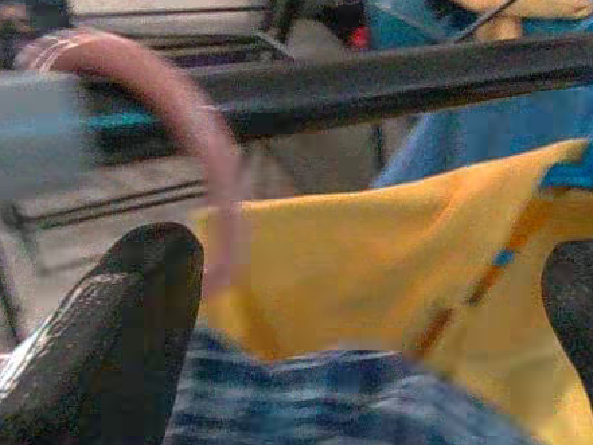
[request] Tell me how far into the scene point <468, 217> sits, measured from the camera. I need it in cm. Round it. Leave out the unit.
[reply] 22
[request] Estimate the camera's range to point <175, 382>. I need it in cm. Round it. Leave out the unit.
[reply] 9
[request] Assess if point <444, 53> is at a larger distance from the camera than point <75, 121>. Write 1 for yes and 0 for no.
[reply] 1
